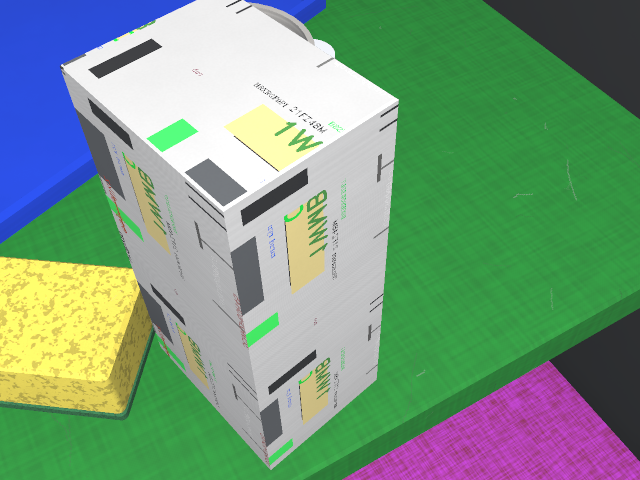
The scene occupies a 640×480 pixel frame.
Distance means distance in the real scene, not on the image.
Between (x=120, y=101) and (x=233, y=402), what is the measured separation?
0.472 feet

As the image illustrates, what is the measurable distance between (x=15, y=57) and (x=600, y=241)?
42.0cm

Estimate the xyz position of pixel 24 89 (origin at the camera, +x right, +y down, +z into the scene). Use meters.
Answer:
(-0.205, -0.105, 0.502)

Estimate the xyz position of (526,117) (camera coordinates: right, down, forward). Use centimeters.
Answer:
(13.6, -8.1, 47.7)

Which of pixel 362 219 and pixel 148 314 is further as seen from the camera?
pixel 148 314

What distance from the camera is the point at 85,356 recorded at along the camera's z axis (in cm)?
32.0

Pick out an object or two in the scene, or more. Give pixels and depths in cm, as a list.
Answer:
- box (247, 208): 20.0 cm

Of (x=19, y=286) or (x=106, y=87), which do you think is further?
(x=19, y=286)

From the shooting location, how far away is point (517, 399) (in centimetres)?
100.4

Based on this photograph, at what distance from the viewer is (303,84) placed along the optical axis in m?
0.226

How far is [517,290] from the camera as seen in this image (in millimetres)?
388

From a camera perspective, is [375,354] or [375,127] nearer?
[375,127]

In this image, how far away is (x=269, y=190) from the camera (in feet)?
0.662

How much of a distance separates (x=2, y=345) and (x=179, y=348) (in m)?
0.078

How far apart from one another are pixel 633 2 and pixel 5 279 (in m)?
0.588

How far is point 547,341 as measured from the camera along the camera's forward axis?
1.212 feet

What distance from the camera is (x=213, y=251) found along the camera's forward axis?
8.57 inches

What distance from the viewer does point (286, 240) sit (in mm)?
223
